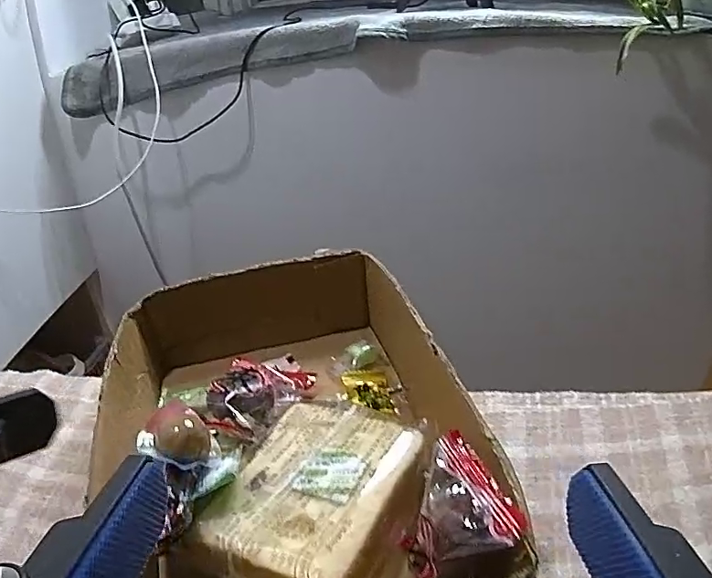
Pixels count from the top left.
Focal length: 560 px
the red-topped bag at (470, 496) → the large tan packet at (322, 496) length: 2.7in
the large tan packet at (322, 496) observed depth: 9.1in
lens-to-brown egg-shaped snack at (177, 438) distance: 9.7in
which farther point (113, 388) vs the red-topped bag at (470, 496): point (113, 388)
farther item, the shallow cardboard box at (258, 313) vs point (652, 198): point (652, 198)
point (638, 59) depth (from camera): 21.4in
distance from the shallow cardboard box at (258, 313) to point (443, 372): 6.2in
